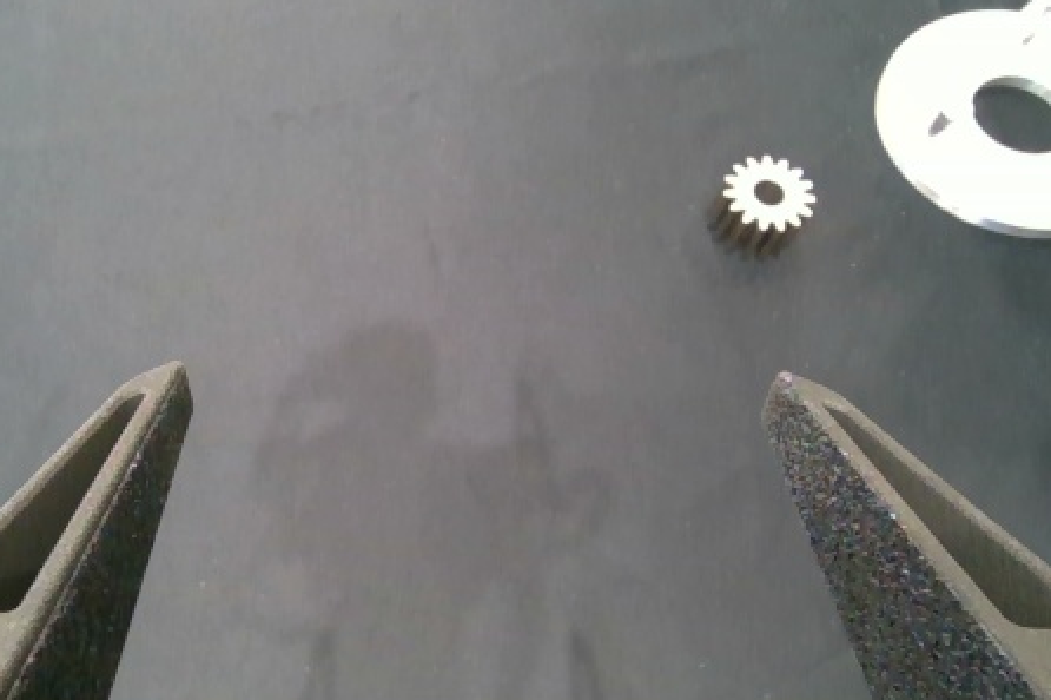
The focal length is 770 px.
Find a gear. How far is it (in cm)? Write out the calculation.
Position in the image: (762, 206)
Edges: (745, 249), (783, 160)
Apparent size = sqrt((783 - 745)^2 + (249 - 160)^2) = 97 px
Physical size ≈ 4.6 cm
Distance from the camera = focal length * physical size / apparent size = 770 * 4.6 / 97 = 36.5 cm
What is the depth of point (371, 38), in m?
0.431
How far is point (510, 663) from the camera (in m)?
0.316
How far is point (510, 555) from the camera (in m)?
0.331
